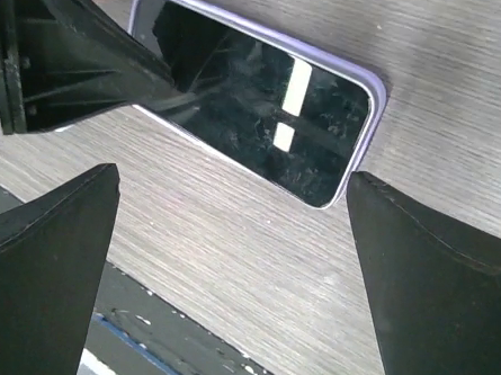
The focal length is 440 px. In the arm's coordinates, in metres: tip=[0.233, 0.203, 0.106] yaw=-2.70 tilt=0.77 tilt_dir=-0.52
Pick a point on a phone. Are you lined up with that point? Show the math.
Phone: pixel (291, 110)
Spot straight below the gripper: (313, 126)
Error right in the image ≈ -0.012 m
Error up in the image ≈ 0.007 m
Image right, in the arm's axes = (cos(yaw), sin(yaw)) = (cos(-2.70), sin(-2.70)) = (-0.904, -0.427)
Image up, in the arm's axes = (-sin(yaw), cos(yaw)) = (0.427, -0.904)
Move = error right × image right + error up × image up = -0.012 × (-0.904, -0.427) + 0.007 × (0.427, -0.904) = (0.014, -0.001) m
Target = tip + move = (0.233, 0.203) + (0.014, -0.001) = (0.247, 0.202) m
Distance to move = √(0.014² + (-0.001)²) = 0.014 m
Lined up (within 0.02 m)? 0.014 < 0.02, so yes
